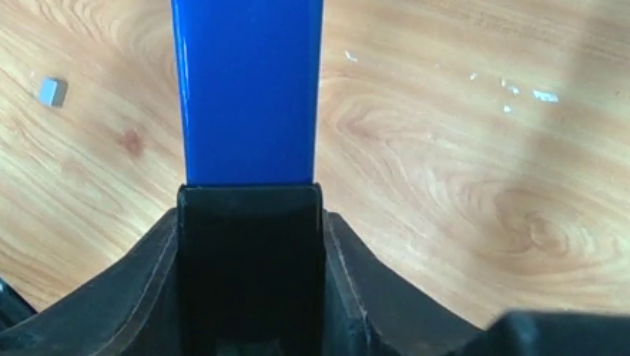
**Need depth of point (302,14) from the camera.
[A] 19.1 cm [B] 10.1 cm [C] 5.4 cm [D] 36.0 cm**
[B] 10.1 cm

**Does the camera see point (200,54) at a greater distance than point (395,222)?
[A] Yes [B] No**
[B] No

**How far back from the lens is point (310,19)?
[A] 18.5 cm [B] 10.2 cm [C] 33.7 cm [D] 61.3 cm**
[B] 10.2 cm

